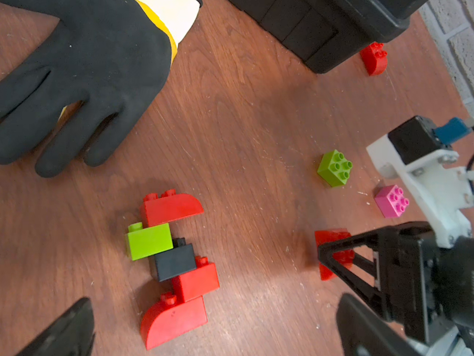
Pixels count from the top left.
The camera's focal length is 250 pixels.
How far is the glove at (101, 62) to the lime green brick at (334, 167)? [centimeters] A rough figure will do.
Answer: Approximately 28 cm.
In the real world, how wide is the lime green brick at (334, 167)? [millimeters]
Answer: Something like 39 mm.
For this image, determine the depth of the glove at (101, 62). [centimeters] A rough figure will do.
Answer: 23 cm, roughly.
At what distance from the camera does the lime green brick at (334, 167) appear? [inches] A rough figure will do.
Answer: Its depth is about 12 in.
